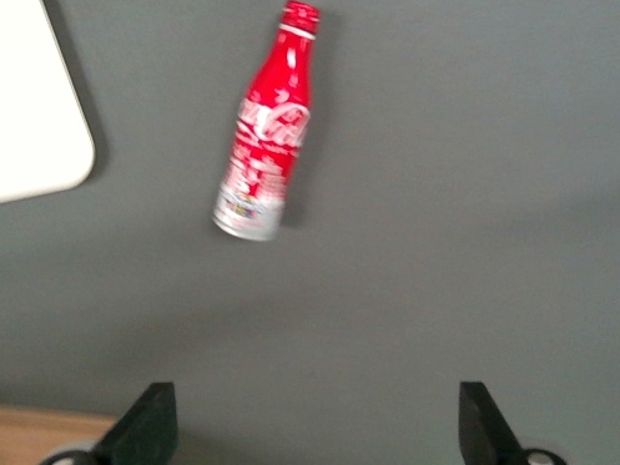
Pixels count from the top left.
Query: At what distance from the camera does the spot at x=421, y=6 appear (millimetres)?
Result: The camera is 380 millimetres from the spot at x=421, y=6.
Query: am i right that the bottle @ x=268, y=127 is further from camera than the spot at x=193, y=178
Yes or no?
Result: no
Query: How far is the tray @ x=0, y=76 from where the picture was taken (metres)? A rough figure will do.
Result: 0.40 metres from the camera.
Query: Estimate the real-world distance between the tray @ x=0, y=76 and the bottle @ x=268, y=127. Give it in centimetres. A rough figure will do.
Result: The distance is about 22 centimetres.
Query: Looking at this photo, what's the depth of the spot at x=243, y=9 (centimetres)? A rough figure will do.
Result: It's about 38 centimetres away.
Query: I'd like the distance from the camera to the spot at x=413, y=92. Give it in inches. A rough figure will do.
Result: It's roughly 16 inches from the lens.
